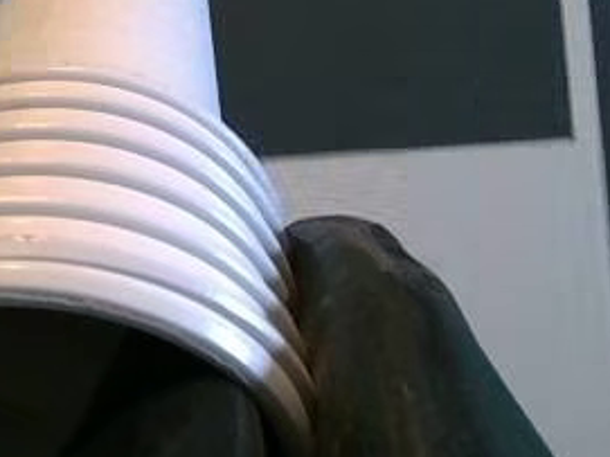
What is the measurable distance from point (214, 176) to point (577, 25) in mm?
818

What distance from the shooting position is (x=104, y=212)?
66 mm

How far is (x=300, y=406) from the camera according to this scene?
68mm

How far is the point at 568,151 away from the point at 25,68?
2.624 feet

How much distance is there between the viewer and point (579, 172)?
83.1 centimetres

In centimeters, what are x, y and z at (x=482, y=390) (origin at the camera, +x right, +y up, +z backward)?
(1.2, -1.1, -6.4)

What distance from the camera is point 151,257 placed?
6.5 centimetres

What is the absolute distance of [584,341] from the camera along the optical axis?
82.4 centimetres

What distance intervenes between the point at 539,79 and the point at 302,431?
2.635ft

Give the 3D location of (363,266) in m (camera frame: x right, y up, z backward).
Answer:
(0.005, -0.003, -0.077)

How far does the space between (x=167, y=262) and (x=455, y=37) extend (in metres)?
0.796

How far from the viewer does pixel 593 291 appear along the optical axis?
82.6 centimetres

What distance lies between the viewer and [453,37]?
82.9 cm

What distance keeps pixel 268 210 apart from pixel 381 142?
0.744 m

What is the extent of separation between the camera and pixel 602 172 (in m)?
0.831

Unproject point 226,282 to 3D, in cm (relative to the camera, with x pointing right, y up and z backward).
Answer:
(-0.6, -0.4, -7.0)

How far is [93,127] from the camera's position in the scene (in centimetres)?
7.2
